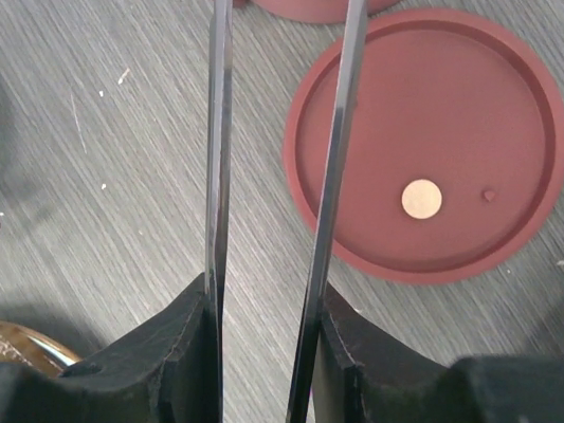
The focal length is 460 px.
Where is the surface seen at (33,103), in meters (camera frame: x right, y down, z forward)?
(-0.155, -0.067, 0.283)

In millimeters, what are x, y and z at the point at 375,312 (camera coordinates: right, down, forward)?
(54, 59, 264)

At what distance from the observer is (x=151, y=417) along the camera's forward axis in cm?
6.7

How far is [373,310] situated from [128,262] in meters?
0.151

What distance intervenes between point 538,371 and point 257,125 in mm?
243

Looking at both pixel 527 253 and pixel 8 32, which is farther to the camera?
pixel 8 32

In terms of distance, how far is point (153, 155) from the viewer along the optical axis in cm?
27.5

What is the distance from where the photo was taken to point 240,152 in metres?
0.269

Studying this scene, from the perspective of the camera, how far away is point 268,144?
267mm

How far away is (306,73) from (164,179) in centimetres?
10.3

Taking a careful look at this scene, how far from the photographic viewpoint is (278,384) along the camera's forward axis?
0.273 metres

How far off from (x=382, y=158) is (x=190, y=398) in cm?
18.8

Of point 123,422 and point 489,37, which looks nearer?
point 123,422

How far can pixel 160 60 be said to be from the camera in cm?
27.2

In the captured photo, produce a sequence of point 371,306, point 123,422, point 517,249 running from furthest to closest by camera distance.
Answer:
point 371,306 → point 517,249 → point 123,422

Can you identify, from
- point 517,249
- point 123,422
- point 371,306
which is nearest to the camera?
point 123,422

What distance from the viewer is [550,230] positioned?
25.2 cm

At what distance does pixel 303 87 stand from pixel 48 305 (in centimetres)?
20.9

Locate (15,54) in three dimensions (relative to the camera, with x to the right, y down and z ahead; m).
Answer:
(-0.166, -0.097, 0.283)

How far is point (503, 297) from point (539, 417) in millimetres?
250

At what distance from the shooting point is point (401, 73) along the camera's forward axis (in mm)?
253

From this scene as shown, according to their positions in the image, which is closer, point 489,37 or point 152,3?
point 489,37

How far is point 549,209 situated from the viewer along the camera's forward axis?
23.5 centimetres
